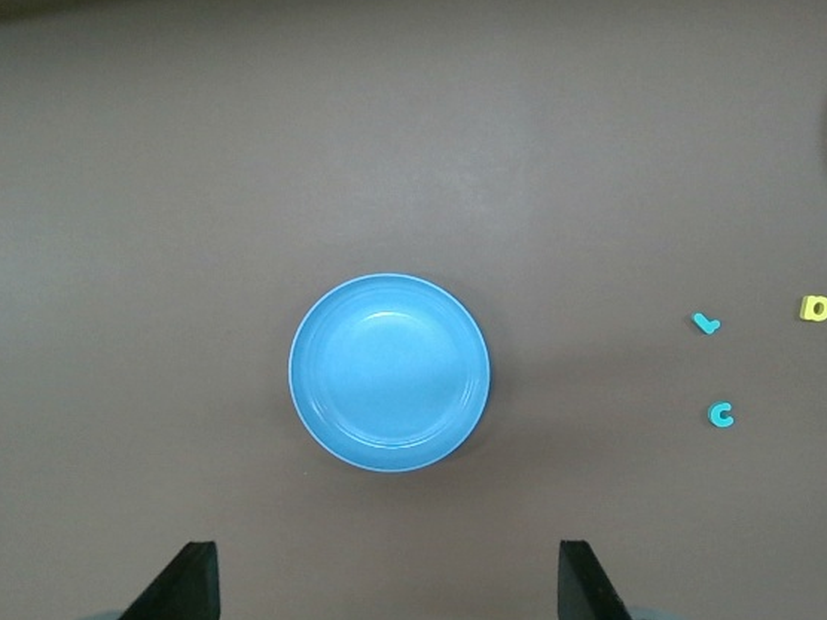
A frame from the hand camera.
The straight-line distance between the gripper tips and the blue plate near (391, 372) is 16.5 in.
